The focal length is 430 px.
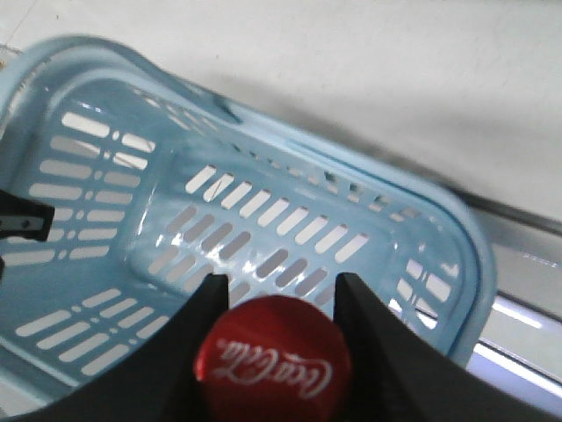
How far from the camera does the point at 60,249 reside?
30.9 cm

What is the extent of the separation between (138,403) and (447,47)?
0.914ft

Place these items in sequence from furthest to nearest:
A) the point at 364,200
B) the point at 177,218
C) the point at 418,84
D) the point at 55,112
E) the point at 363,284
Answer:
the point at 177,218, the point at 364,200, the point at 418,84, the point at 55,112, the point at 363,284

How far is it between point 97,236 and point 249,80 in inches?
6.87

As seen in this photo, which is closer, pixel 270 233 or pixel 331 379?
pixel 331 379

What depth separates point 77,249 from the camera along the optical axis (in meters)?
0.325

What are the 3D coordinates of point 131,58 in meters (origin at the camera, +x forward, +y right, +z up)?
(0.224, -0.076, 0.072)

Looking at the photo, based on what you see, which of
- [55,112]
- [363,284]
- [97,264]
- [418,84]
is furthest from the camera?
[97,264]

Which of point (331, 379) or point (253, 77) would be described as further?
point (253, 77)

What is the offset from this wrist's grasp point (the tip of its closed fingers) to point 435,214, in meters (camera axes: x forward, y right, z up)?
(0.079, 0.072, 0.022)

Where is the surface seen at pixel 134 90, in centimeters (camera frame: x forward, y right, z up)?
(26.0, -8.7, 6.4)

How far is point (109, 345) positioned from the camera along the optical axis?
297mm

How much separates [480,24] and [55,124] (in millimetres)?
265

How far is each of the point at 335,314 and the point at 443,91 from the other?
7.67 inches

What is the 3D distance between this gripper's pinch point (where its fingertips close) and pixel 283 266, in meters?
0.226

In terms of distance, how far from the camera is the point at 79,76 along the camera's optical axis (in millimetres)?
241

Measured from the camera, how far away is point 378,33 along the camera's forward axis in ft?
1.017

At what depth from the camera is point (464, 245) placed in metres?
0.195

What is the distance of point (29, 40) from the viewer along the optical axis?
61.1cm

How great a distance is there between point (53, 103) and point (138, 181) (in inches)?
4.89

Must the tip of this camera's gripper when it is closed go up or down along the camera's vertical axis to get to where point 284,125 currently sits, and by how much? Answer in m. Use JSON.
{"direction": "up", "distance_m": 0.064}

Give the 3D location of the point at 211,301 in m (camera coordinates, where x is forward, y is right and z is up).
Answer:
(0.101, -0.016, -0.024)

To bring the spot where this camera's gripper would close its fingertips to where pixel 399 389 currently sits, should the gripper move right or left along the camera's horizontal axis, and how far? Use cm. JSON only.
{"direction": "right", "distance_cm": 1.8}

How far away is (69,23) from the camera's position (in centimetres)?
57.1

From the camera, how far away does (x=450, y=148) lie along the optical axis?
24.8cm

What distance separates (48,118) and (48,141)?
1.9 centimetres

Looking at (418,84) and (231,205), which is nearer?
(418,84)
